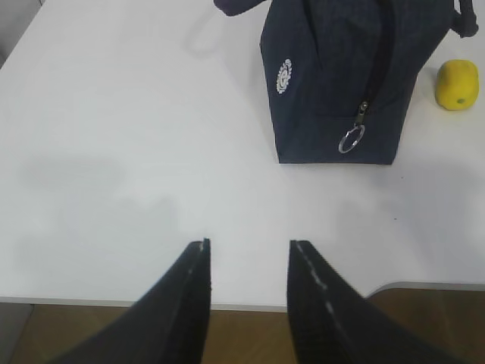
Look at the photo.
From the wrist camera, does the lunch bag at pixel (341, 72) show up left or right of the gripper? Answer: Right.
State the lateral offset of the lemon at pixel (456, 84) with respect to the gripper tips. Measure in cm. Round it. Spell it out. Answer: Twenty-five centimetres right.
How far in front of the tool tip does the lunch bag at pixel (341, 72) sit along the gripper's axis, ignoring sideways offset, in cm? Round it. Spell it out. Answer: Twenty-four centimetres.
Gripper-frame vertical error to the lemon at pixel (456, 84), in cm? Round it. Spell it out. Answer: One centimetre up.
